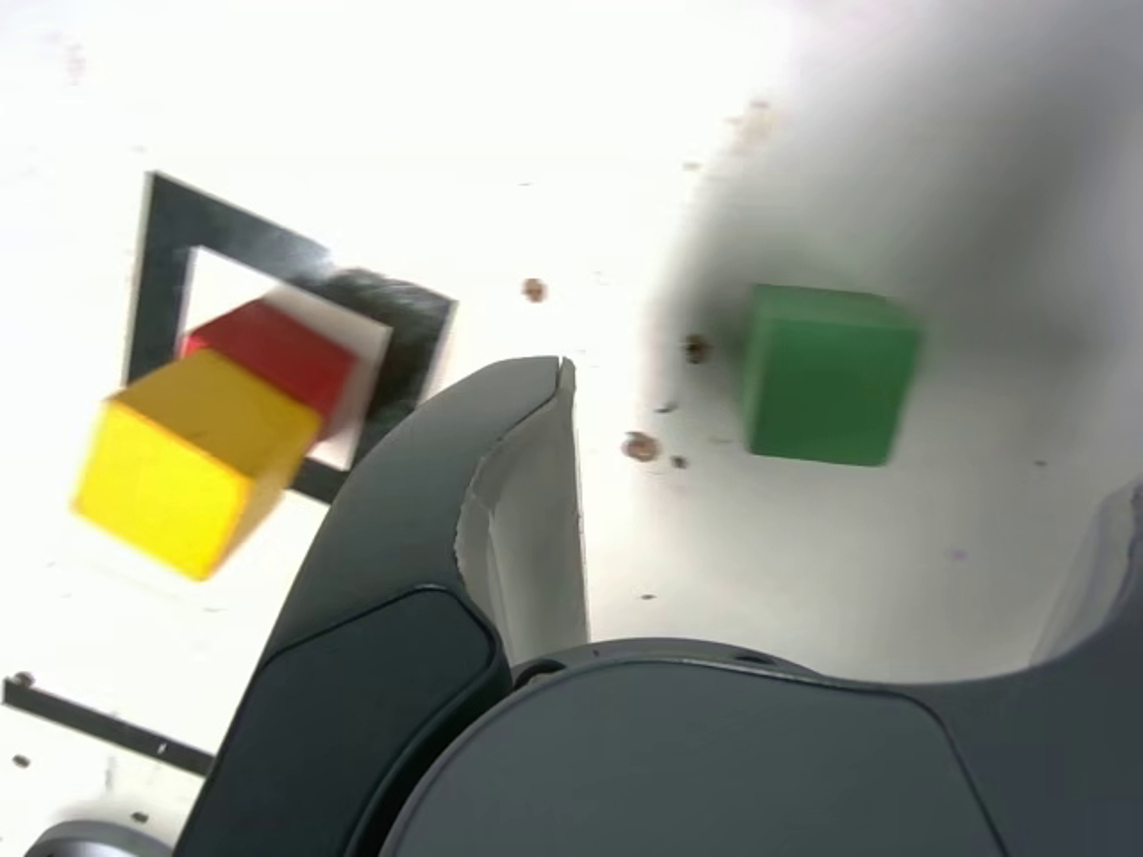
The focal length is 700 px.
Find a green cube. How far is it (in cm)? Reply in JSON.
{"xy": [825, 374], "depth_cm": 18.6}
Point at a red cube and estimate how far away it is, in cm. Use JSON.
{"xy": [277, 349], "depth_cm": 21.9}
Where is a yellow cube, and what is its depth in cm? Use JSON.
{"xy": [188, 461], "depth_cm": 17.2}
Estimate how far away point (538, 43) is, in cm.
19.6
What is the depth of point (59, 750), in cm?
35.6
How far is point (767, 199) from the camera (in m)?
0.206
